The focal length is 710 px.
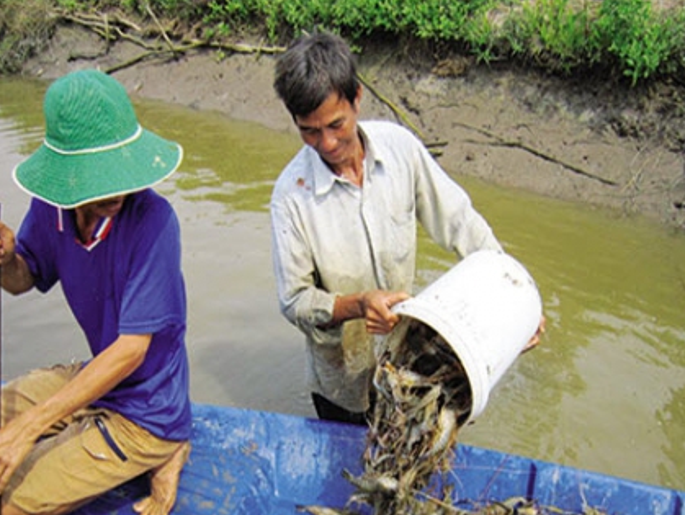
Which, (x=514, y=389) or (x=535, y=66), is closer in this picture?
(x=514, y=389)

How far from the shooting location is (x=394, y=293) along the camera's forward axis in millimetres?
2776

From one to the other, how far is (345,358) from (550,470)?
1.10 metres

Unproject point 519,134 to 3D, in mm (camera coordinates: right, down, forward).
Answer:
(2083, -1438, 8344)

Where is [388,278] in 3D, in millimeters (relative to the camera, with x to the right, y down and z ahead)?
(221, 104, 3385)

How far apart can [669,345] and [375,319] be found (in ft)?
11.1

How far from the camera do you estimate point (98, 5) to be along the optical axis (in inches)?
535

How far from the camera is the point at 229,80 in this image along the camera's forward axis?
1130cm

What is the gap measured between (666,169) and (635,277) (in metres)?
1.80

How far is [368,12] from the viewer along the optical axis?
9420 millimetres

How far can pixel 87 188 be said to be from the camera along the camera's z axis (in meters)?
2.58

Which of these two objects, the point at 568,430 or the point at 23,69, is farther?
the point at 23,69

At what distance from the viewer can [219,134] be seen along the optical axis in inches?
397

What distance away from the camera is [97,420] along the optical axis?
3.15m

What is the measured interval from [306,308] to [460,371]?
74cm

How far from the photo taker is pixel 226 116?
35.7ft

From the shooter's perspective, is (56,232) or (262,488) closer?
(56,232)

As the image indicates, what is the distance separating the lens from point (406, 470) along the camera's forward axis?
281 centimetres

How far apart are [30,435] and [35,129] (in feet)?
28.3

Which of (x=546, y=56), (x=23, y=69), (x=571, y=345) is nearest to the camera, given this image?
(x=571, y=345)

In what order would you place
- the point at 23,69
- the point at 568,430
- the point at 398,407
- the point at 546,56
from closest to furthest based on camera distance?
the point at 398,407, the point at 568,430, the point at 546,56, the point at 23,69

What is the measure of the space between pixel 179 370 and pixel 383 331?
1041 millimetres

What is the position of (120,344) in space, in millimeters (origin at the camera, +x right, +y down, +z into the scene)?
(-879, 345, 2806)
